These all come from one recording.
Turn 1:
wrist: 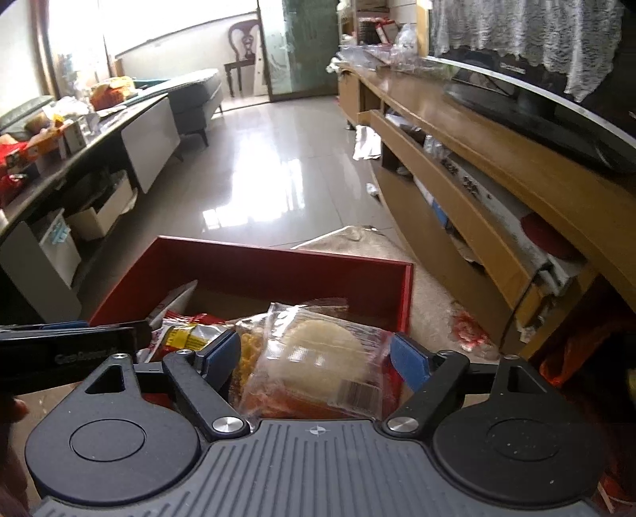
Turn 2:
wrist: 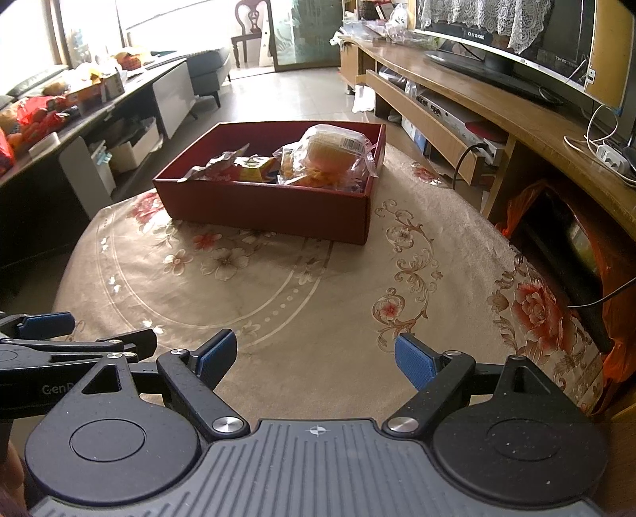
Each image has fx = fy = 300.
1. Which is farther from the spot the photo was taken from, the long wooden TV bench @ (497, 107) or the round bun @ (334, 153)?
the long wooden TV bench
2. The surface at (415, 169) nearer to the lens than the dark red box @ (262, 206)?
nope
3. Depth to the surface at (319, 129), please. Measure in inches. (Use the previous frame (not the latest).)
roughly 59.0 inches
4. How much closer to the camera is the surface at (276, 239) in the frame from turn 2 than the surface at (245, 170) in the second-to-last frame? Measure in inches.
33.6 inches
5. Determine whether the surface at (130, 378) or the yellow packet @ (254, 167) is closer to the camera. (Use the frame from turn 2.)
the surface at (130, 378)
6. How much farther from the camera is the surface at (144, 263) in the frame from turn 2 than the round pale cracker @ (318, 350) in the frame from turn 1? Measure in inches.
6.8 inches
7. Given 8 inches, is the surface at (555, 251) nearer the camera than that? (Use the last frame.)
nope
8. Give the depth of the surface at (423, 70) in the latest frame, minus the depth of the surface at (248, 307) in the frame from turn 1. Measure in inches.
8.3 inches
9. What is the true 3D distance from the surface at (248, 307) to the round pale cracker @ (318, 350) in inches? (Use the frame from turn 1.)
roughly 6.4 inches
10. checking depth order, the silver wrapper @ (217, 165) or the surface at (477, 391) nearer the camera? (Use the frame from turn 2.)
the surface at (477, 391)
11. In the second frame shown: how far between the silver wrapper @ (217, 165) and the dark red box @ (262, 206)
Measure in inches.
roughly 3.6 inches
